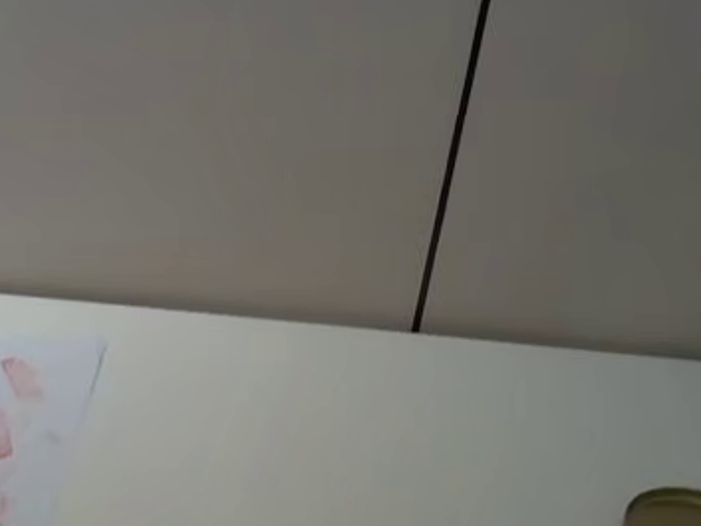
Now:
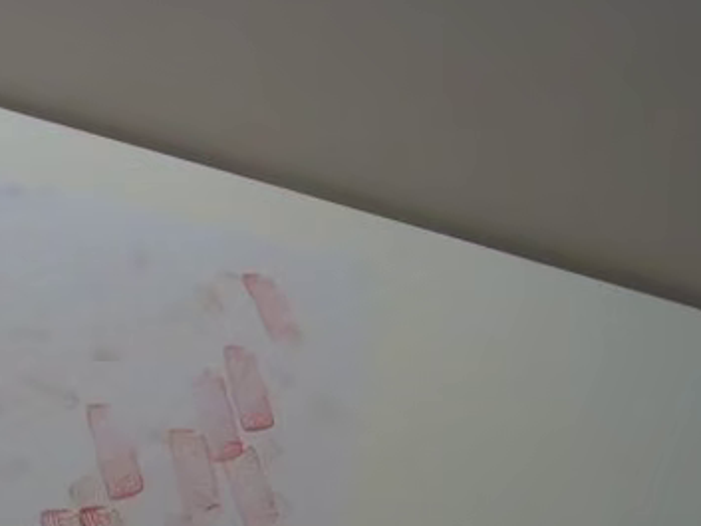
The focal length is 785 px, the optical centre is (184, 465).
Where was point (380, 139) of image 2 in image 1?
[98, 251]
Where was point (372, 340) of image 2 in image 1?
[96, 388]
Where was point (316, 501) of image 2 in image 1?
[38, 496]
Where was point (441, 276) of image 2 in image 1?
[158, 338]
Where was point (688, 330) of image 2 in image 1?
[351, 343]
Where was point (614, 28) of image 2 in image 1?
[220, 148]
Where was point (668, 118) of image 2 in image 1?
[281, 199]
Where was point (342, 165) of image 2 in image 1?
[79, 274]
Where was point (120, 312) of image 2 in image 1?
out of view
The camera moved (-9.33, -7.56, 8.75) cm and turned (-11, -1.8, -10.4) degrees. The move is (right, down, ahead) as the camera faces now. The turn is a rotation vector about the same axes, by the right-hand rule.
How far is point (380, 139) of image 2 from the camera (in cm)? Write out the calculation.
In image 1: (98, 251)
Lens distortion: small
Corrected for the turn = (98, 251) rotated by (11, 1.8, 10.4) degrees = (175, 68)
Shift in x = 175 - 380 = -205 px
Pixels from centre = 175 - 184 = -9 px
Depth = (focal length * move right - pixels from centre * move ahead) / shift = (785 * (-9.33) - (-9) * 8.75) / (-205) = (-7324.05 - (-78.75)) / (-205) = -7245.3 / (-205) = 35.3 cm
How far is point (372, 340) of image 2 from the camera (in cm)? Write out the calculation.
In image 1: (96, 388)
Lens distortion: small
Corrected for the turn = (96, 388) rotated by (11, 1.8, 10.4) degrees = (148, 219)
Shift in x = 148 - 372 = -224 px
Pixels from centre = 148 - 184 = -36 px
Depth = (focal length * move right - pixels from centre * move ahead) / shift = (785 * (-9.33) - (-36) * 8.75) / (-224) = (-7324.05 - (-315)) / (-224) = -7009.05 / (-224) = 31.3 cm
